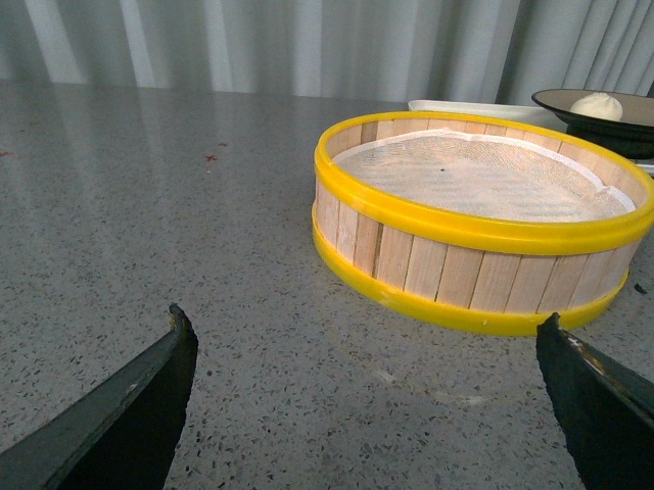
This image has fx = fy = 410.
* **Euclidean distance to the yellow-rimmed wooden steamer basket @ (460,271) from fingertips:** 0.117m
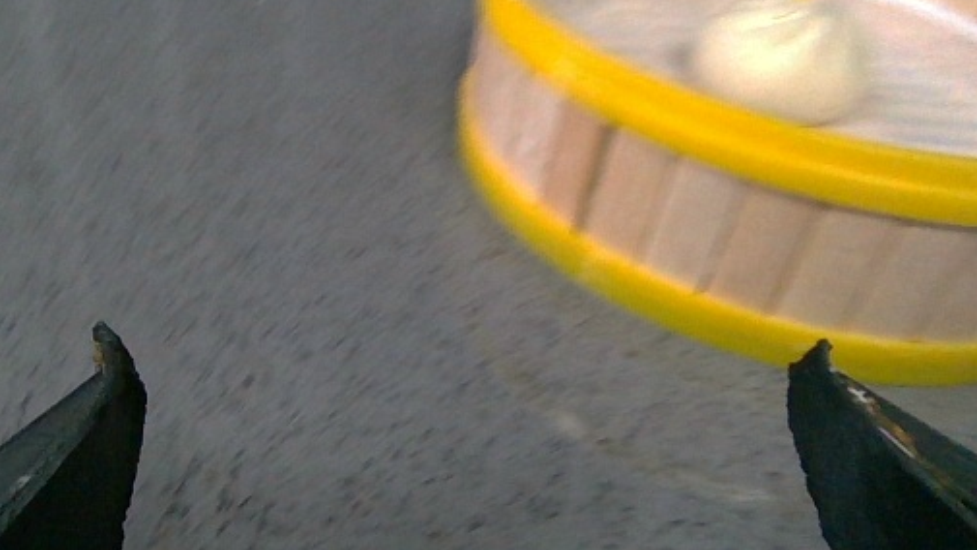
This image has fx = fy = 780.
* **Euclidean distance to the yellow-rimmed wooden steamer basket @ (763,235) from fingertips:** 0.120m
